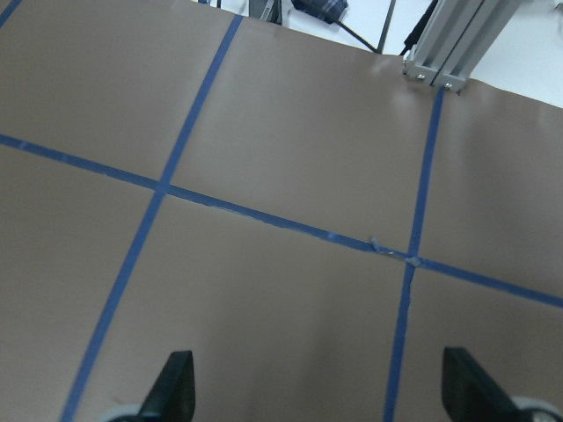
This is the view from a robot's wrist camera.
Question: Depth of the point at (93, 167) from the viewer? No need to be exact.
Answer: Relative to the camera, the point at (93, 167) sits at a depth of 39 centimeters.

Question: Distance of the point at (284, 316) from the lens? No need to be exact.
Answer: The photo places the point at (284, 316) at a depth of 36 centimeters.

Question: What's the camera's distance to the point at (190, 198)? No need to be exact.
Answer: The point at (190, 198) lies at roughly 39 centimeters from the camera.

